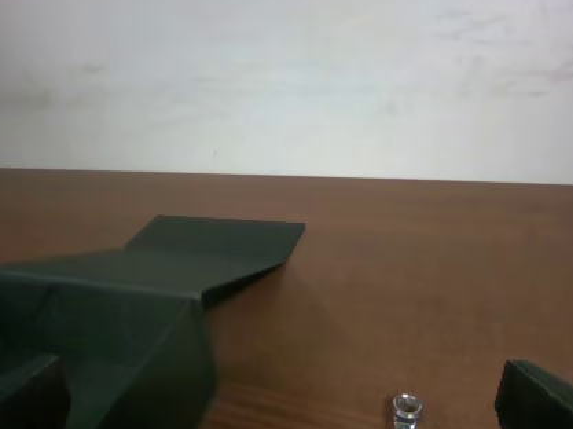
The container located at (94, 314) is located 10.7 inches from the end effector's fingertips.
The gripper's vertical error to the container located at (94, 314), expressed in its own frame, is 5.1 inches down.
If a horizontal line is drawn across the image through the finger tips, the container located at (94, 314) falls above it.
